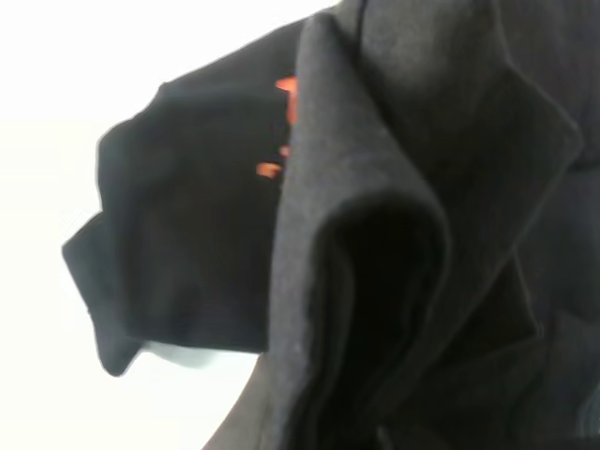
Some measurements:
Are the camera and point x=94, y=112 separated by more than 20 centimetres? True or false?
True.
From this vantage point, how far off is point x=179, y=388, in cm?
36.8
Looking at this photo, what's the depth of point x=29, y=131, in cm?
40.3
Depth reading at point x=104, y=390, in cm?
40.9
